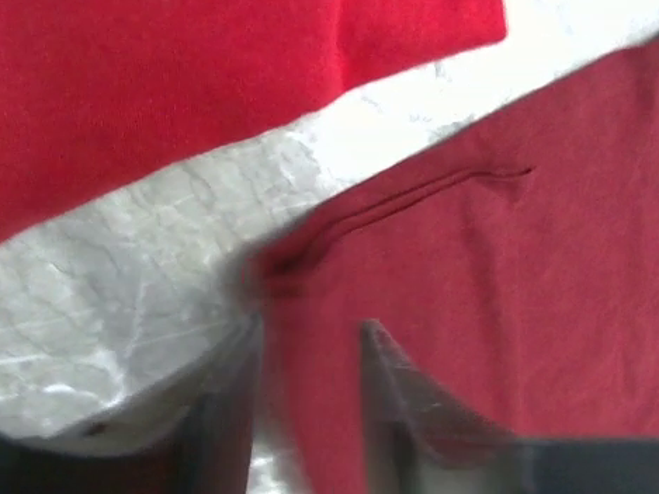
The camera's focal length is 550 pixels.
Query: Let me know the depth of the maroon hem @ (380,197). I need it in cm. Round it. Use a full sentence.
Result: The maroon hem @ (380,197) is at a depth of 20cm.
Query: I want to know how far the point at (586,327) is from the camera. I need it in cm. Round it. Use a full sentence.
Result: The distance from the camera to the point at (586,327) is 30cm.
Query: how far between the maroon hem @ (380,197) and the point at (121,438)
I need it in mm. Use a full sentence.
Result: The point at (121,438) lies at a distance from the maroon hem @ (380,197) of about 149mm.
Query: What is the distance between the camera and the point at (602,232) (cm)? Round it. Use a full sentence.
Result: The point at (602,232) appears at a camera distance of 28cm.
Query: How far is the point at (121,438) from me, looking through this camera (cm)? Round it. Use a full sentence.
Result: From the viewpoint of this photo, the point at (121,438) is 7cm away.
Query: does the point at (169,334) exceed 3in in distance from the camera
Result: yes
